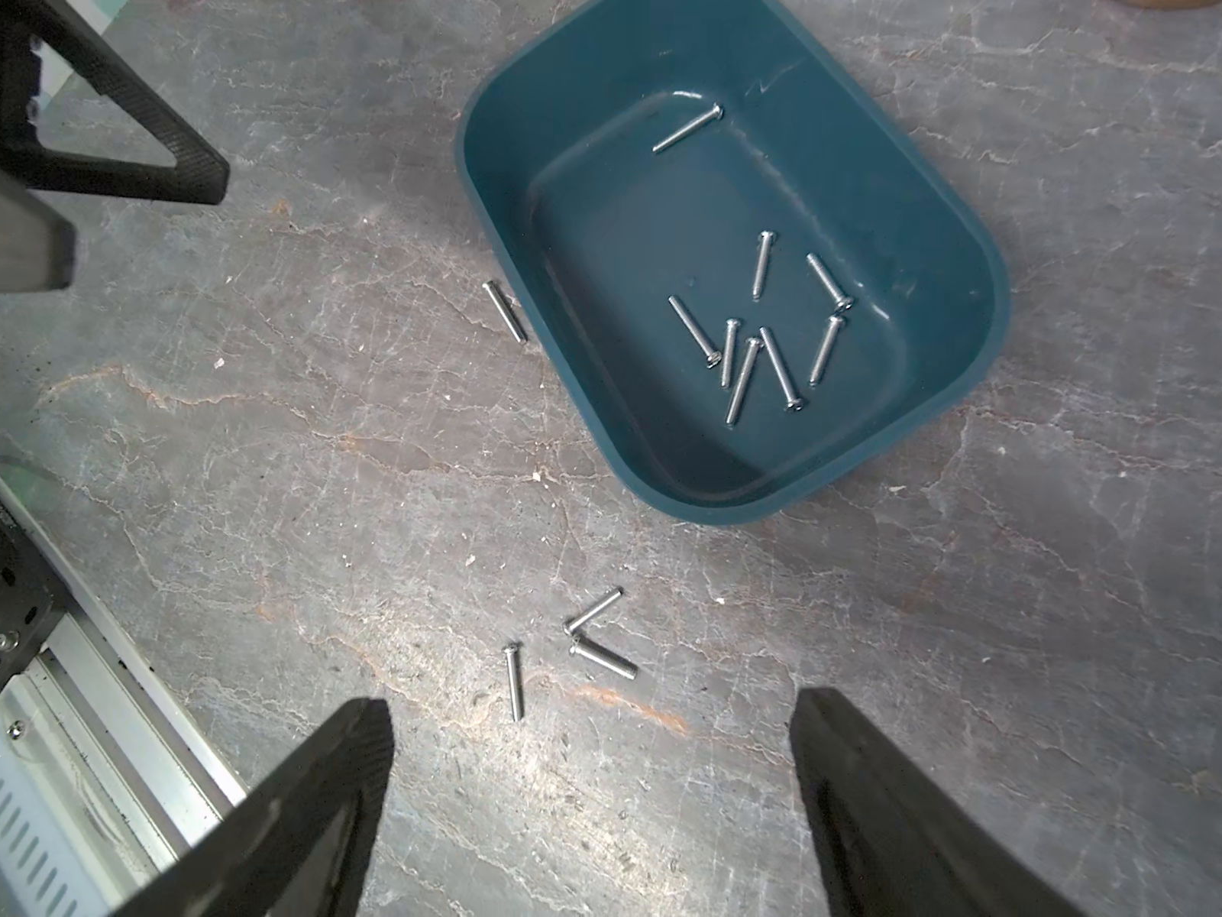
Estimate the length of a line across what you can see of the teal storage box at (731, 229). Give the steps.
True span ≈ 16.8 cm
Edge pixels: (543, 345), (896, 128)
Span in the image = √((896 - 543)² + (345 - 128)²) = 414 px
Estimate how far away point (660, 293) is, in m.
0.287
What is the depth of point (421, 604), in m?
0.278
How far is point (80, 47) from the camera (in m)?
0.162
